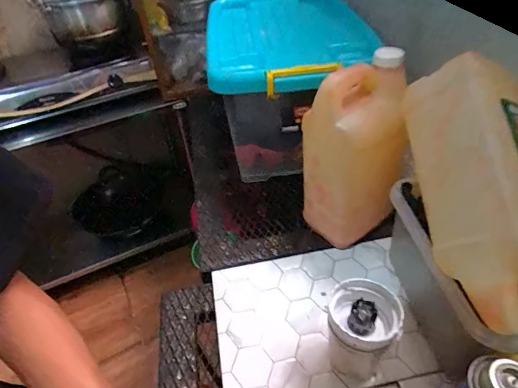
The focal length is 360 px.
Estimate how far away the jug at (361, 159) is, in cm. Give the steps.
Edges: (351, 65), (353, 243)
Real span ≈ 31.3 cm
Span in pixels = √((353 − 351)² + (243 − 65)²) = 178 px
Depth = focal length × real span ÷ span in pixels = 360 × 31.3 ÷ 178 = 63.3 cm
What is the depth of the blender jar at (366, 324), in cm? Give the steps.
Edges: (365, 278), (365, 382)
Real span ≈ 14.4 cm
Span in pixels = 382 − 278 = 104 px
Depth = focal length × real span ÷ span in pixels = 360 × 14.4 ÷ 104 = 49.8 cm
